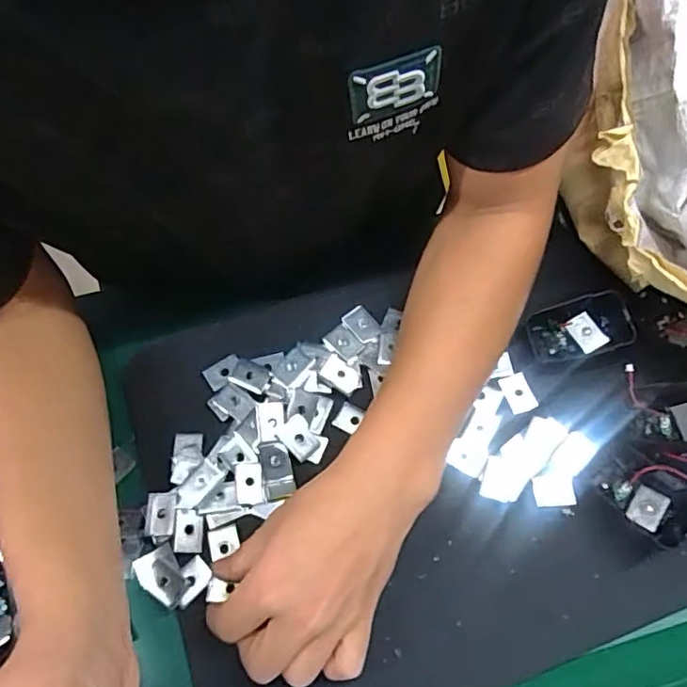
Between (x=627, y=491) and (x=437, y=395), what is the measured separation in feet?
0.529

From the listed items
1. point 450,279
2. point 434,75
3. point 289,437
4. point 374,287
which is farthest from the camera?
point 374,287

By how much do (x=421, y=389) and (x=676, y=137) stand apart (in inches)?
9.22

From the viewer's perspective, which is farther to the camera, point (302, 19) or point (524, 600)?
point (524, 600)

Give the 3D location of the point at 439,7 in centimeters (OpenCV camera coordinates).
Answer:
(4.1, -14.5, 24.9)

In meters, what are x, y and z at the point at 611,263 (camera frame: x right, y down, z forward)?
(0.214, -0.064, 0.462)

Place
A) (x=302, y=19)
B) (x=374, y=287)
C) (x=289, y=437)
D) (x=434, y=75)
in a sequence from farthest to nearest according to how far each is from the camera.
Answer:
1. (x=374, y=287)
2. (x=289, y=437)
3. (x=434, y=75)
4. (x=302, y=19)

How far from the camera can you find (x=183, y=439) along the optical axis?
1.338 ft

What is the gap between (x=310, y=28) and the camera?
0.239m

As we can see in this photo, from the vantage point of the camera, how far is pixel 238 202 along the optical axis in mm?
322

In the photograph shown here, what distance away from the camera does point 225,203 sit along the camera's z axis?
1.043 feet

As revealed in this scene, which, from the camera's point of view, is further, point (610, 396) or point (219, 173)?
point (610, 396)

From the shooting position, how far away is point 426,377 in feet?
1.119

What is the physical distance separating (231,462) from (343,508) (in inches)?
4.48

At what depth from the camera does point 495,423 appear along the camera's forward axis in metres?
0.418

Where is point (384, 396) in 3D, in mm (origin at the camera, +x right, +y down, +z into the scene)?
(25, 32, 346)

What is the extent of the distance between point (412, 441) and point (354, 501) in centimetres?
4.7

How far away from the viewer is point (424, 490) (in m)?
0.323

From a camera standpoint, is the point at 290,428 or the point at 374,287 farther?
the point at 374,287

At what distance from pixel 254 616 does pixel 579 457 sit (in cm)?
24.4

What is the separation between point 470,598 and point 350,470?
128mm

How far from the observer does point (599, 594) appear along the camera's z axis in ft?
1.222

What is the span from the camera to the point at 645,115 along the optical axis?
1.281 ft
